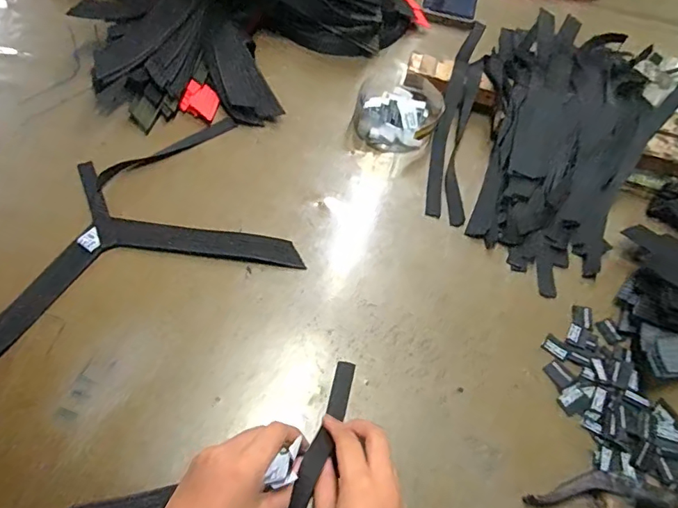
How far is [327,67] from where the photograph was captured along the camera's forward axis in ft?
2.132

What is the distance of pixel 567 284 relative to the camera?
52.7 centimetres

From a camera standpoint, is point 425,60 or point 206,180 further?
point 425,60

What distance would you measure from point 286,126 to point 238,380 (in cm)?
31.7

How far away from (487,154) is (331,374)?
332mm

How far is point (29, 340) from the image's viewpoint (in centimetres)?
42.2

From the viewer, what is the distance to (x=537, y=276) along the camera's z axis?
0.530m

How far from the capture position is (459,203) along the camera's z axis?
1.838 ft

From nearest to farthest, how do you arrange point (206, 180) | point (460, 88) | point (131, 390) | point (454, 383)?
point (131, 390) → point (454, 383) → point (206, 180) → point (460, 88)

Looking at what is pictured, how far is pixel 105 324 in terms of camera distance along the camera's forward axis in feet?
1.442

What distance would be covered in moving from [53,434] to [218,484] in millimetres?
167

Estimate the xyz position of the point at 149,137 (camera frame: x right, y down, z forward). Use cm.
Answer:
(-22.1, -13.4, 55.1)

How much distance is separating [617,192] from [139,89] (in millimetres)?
553

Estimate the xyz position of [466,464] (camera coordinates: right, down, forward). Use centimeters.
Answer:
(10.8, 18.1, 42.6)

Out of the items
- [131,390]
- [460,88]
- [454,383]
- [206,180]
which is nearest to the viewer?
[131,390]

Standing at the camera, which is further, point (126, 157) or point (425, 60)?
point (425, 60)

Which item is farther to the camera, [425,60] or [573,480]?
[425,60]

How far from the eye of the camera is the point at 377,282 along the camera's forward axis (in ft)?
1.637

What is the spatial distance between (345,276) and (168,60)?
0.332m

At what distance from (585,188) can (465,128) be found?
0.151 meters

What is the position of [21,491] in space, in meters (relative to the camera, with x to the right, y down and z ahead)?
(-0.255, 0.191, 0.364)

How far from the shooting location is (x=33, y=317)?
431 millimetres

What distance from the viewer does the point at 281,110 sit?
23.25 inches
